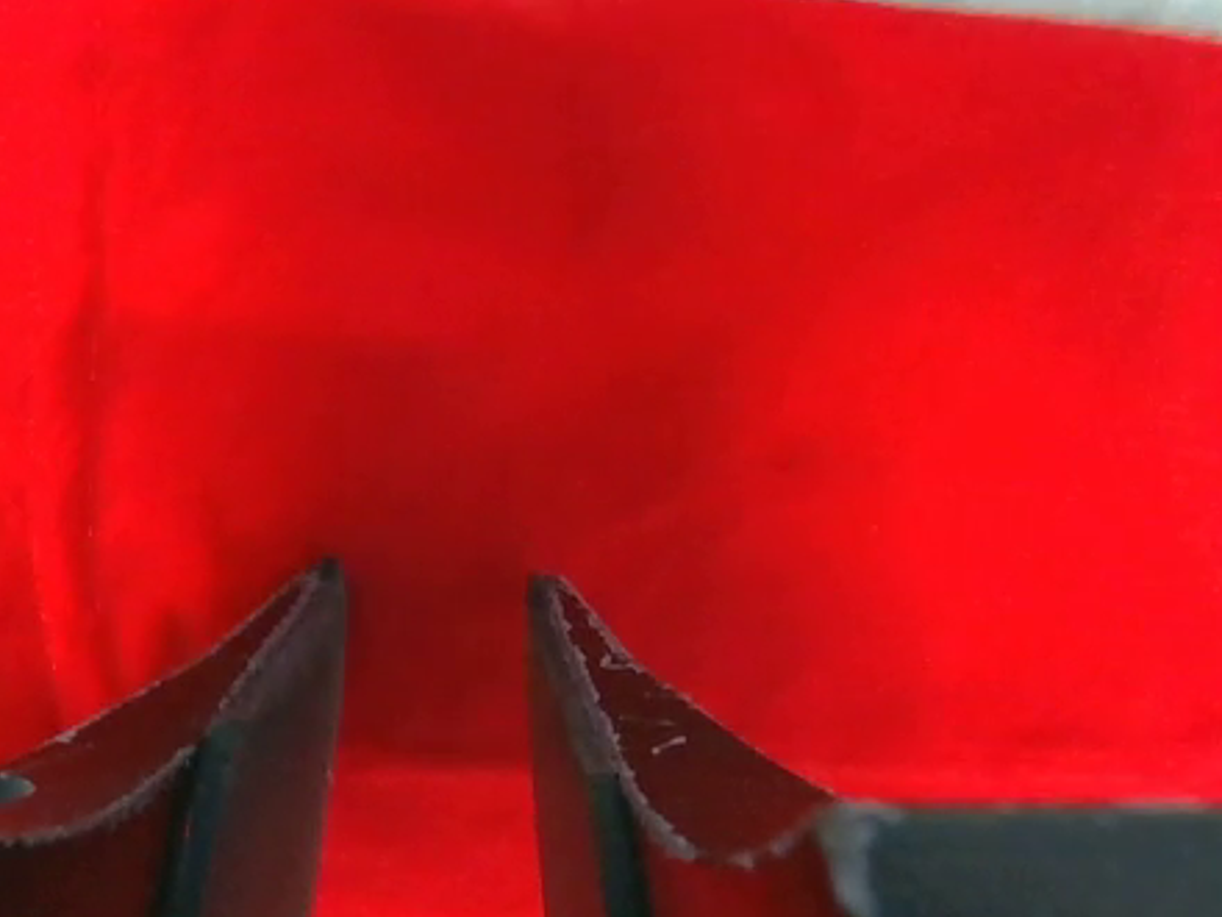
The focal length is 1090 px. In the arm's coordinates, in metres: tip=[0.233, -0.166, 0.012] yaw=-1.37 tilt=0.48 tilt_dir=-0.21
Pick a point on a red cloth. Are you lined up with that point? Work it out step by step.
Red cloth: pixel (906, 354)
Spot straight below the gripper: (428, 588)
Error right in the picture: about 0.065 m
Error up in the picture: about 0.031 m
Picture right, in the arm's axes = (cos(yaw), sin(yaw)) = (cos(-1.37), sin(-1.37)) = (0.199, -0.980)
Picture up, in the arm's axes = (-sin(yaw), cos(yaw)) = (0.980, 0.199)
Move = error right * picture right + error up * picture up = 0.065 * (0.199, -0.980) + 0.031 * (0.980, 0.199) = (0.043, -0.058) m
New position = tip + move = (0.233, -0.166) + (0.043, -0.058) = (0.276, -0.224) m
Length of the move = sqrt(0.043^2 + (-0.058)^2) = 0.072 m
Lined up (within 0.02 m)? 0.072 >= 0.02, so no
